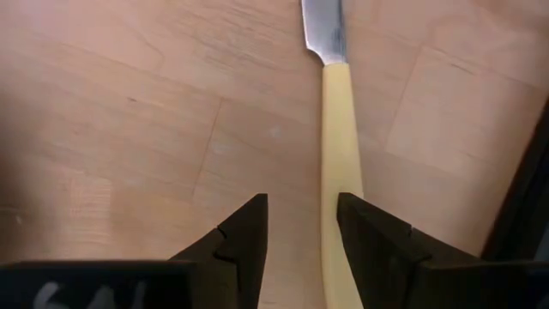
The z-distance from the camera to point x=364, y=144 is 13.6cm.
The z-distance from the camera to the cream-handled table knife at x=340, y=129 is 12.3cm.
The z-distance from the camera to point x=458, y=94 is 13.5cm.
The z-distance from the camera to point x=5, y=107 is 11.5cm.
The z-distance from the camera to point x=112, y=240 is 13.1cm.
The z-distance from the camera to point x=277, y=132 is 13.0cm.
Seen from the camera, point x=364, y=261 lies at a depth of 8.2cm.
